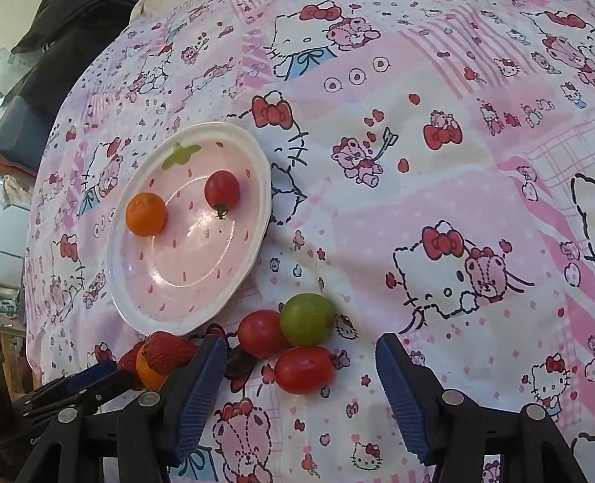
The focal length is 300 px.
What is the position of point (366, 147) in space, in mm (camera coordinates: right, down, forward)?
(49, -68, 205)

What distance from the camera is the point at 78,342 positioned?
0.27m

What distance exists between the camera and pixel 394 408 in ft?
0.28

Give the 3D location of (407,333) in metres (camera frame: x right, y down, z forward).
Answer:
(0.061, 0.050, 0.153)

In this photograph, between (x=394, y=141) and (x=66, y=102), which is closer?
(x=394, y=141)

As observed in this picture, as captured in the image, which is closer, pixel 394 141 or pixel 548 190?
pixel 548 190

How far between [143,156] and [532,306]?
15.19 inches

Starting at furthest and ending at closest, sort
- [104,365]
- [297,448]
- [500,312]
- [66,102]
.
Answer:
[66,102] > [104,365] > [297,448] > [500,312]

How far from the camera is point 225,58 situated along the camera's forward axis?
1.047 feet

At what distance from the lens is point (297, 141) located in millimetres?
233

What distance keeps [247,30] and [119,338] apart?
0.40m

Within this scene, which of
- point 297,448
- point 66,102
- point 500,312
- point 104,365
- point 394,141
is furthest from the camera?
point 66,102

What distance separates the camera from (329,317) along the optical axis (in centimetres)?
17.0

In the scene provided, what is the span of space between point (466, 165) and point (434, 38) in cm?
12.1

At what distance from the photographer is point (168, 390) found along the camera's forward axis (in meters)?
0.08

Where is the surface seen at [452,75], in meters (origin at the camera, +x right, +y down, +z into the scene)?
(0.111, -0.123, 0.174)

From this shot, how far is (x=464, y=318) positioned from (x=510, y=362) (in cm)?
3.8

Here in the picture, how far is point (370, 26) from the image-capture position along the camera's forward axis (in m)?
0.23

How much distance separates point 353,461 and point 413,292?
102 millimetres

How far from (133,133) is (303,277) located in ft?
1.05

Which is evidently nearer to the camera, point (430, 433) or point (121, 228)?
point (430, 433)

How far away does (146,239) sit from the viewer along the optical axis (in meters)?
0.28

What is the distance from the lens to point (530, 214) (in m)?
0.13
